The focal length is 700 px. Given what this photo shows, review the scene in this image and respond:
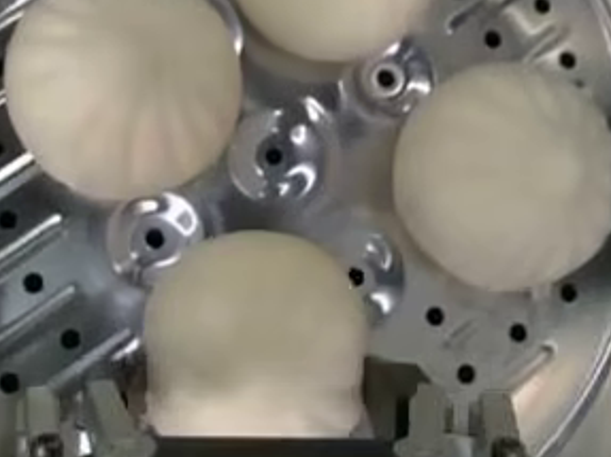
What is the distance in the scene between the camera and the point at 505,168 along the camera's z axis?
225mm

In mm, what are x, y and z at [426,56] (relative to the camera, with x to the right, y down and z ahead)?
(43, -63, 258)

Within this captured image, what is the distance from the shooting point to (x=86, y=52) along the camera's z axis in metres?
0.192

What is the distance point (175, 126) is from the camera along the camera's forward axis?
20.4 centimetres

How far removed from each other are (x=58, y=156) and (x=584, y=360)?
7.61 inches

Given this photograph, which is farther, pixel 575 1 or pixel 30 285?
pixel 575 1

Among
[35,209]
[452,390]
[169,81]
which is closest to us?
[169,81]

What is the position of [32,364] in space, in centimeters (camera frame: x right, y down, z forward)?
(-9.0, 4.5, 22.2)

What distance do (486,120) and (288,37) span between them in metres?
0.069

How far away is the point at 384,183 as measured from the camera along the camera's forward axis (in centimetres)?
25.2

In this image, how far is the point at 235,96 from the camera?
219mm

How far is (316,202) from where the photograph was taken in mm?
246

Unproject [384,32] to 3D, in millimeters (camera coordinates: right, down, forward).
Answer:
(25, -63, 228)

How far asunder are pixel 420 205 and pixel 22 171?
0.438 feet

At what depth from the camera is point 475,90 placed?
23.5 cm

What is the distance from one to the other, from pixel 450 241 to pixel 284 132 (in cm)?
6.7

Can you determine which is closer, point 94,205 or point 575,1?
point 94,205

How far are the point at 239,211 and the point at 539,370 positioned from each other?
0.120m

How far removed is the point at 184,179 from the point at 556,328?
0.142 metres

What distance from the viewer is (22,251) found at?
224 millimetres

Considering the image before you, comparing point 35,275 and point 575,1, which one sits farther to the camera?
point 575,1

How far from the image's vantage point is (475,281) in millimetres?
240

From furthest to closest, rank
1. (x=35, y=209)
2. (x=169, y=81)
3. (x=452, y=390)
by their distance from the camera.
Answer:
(x=452, y=390) → (x=35, y=209) → (x=169, y=81)
